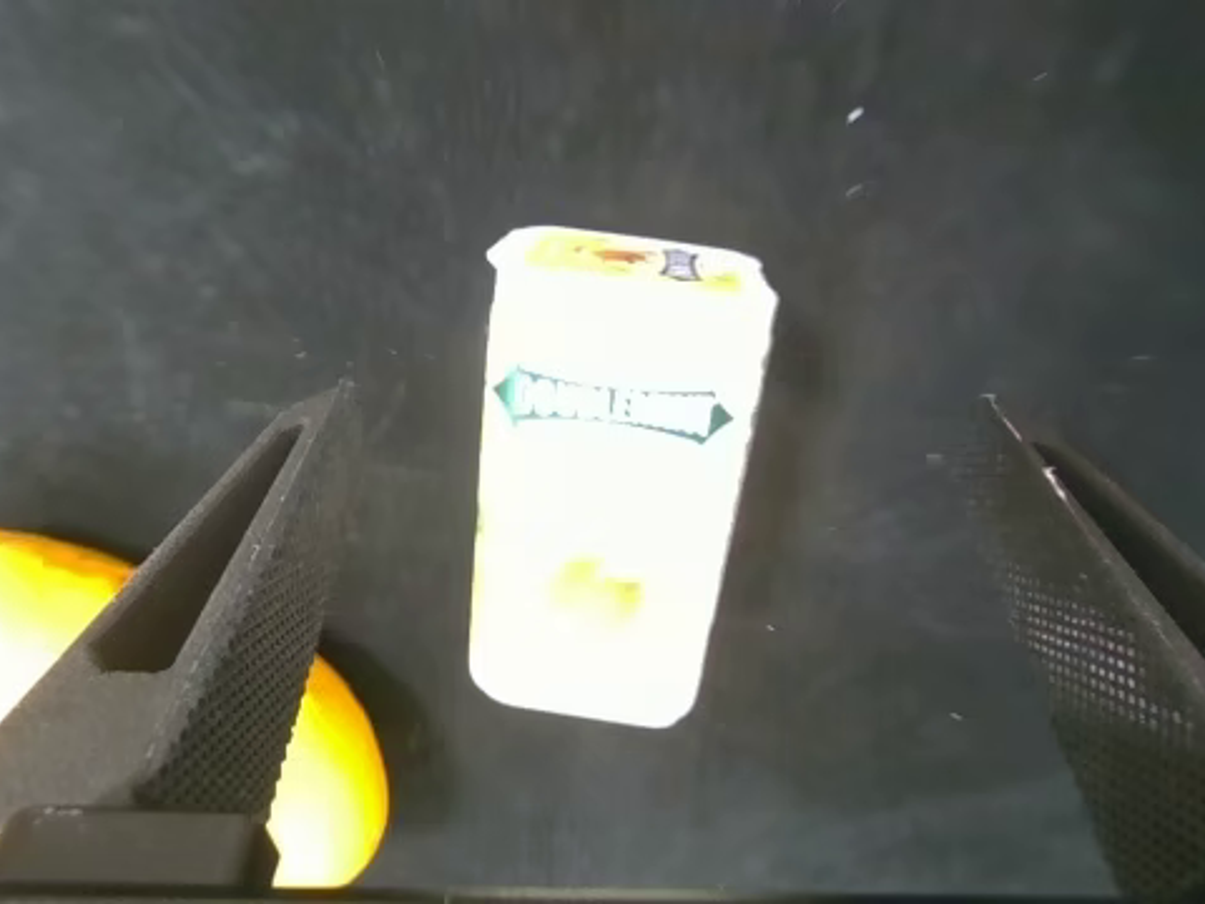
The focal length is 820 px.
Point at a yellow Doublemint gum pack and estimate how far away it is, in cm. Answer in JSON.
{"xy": [631, 325], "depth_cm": 11.6}
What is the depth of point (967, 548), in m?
0.167
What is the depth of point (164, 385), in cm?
17.1
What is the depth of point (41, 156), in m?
0.154
